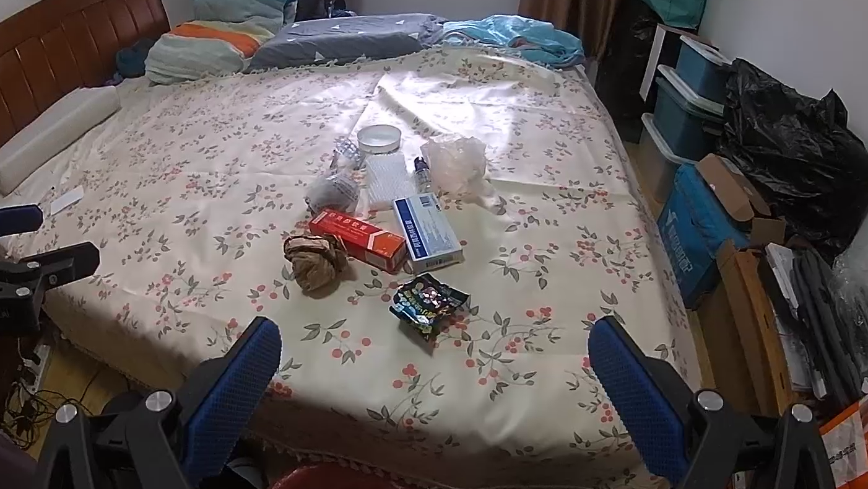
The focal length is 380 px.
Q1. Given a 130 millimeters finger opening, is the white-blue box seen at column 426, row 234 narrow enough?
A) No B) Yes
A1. B)

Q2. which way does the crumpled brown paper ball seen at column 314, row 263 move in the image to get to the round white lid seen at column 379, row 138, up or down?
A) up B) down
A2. A)

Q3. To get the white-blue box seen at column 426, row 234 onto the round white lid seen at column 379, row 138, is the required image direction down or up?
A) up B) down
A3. A)

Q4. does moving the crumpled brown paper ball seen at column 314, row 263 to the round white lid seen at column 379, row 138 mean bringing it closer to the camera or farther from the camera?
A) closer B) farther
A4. B)

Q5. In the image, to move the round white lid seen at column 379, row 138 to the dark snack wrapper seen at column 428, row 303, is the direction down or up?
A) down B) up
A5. A)

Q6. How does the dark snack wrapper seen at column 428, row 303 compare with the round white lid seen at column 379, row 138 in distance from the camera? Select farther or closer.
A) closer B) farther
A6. A)

